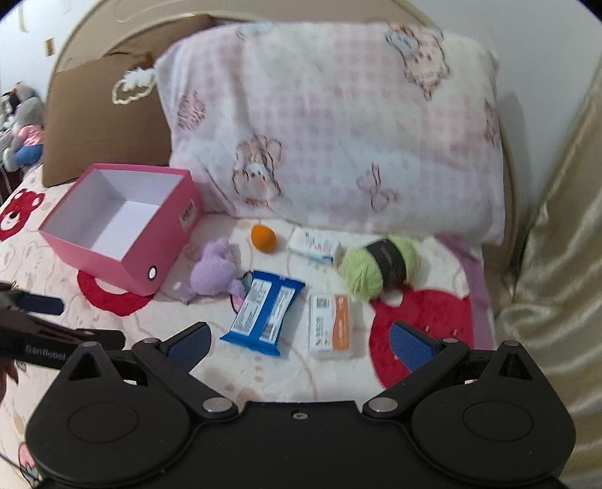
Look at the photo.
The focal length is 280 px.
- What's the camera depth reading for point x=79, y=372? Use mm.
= 64
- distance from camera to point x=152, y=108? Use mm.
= 519
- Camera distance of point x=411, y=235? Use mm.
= 481
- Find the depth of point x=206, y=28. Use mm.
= 412
